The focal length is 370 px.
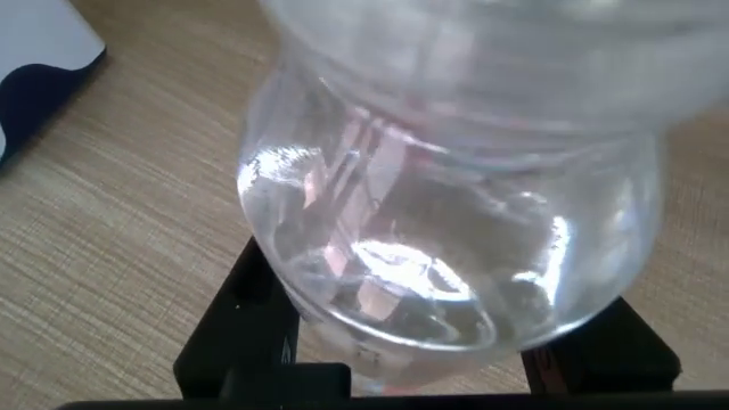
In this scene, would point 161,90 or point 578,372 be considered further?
point 161,90

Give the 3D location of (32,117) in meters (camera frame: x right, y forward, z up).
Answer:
(-0.184, 0.204, 0.048)

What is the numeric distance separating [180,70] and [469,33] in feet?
0.590

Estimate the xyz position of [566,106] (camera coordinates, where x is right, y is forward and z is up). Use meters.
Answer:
(0.115, 0.213, 0.056)

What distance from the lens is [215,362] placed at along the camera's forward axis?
0.068 metres

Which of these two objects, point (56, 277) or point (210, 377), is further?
point (56, 277)

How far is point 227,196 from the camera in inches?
8.24

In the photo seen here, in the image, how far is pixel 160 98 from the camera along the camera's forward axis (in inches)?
8.92

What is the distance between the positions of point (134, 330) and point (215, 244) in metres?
0.056

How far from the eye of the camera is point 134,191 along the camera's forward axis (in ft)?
0.678

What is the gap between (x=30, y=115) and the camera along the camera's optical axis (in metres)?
0.202

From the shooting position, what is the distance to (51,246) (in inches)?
7.64

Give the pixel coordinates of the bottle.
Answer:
[457, 228]

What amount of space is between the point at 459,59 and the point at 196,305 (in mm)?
200

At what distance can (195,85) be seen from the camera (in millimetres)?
231

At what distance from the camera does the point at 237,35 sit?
0.798 feet

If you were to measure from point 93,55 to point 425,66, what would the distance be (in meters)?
0.199
